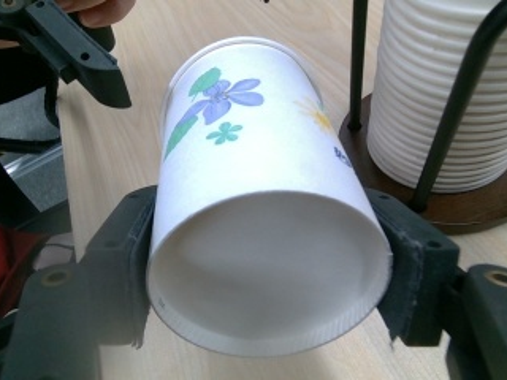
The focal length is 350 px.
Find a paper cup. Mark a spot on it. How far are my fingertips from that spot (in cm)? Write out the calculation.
Where the fingertips would meet: at (251, 209), depth ≈ 11.2 cm
Paper cup: at (270, 262), depth ≈ 6.3 cm
Forward = object depth − fingertip depth = 6.3 − 11.2 = -4.9 cm
Right of the fingertips ≈ 0.0 cm
Down from the fingertips ≈ 0.7 cm
Distance = √(forward² + right² + down²) = √((-4.9)² + 0.0² + 0.7²) = 4.9 cm
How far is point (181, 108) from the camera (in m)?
0.09
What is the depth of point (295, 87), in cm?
8.7
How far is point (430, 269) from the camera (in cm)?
6.2
